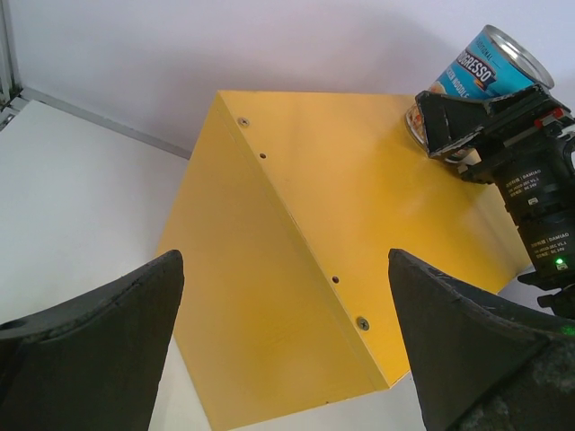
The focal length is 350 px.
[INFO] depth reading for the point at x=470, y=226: 0.339 meters.
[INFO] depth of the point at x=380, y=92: 0.569 meters.
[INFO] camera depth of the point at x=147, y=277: 0.113 meters.
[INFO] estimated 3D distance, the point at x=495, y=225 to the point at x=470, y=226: 0.047 meters.
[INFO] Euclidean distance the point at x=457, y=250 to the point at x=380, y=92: 0.352 meters.
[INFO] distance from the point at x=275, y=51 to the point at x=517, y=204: 0.396 meters.
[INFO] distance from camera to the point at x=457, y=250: 0.305 meters.
